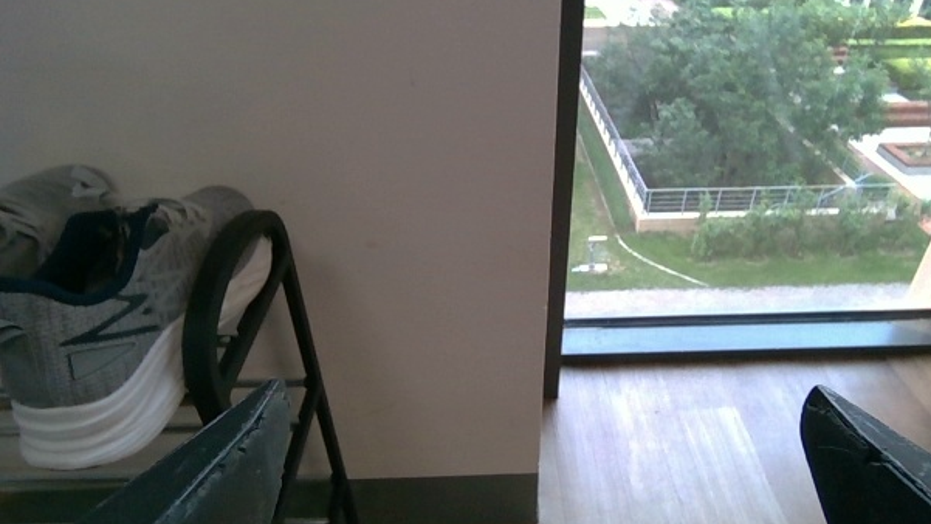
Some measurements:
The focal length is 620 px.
teleop check: sideways distance from claw to the grey sneaker at pixel (x=90, y=326)? No need to be exact.
Answer: 23 centimeters to the left
sideways offset the white sole vs gripper
No need to be exact.
Answer: 23 centimeters to the left
What's the forward offset of the white sole from the fingertips along the tool axis? No need to be exact.
Answer: 17 centimeters
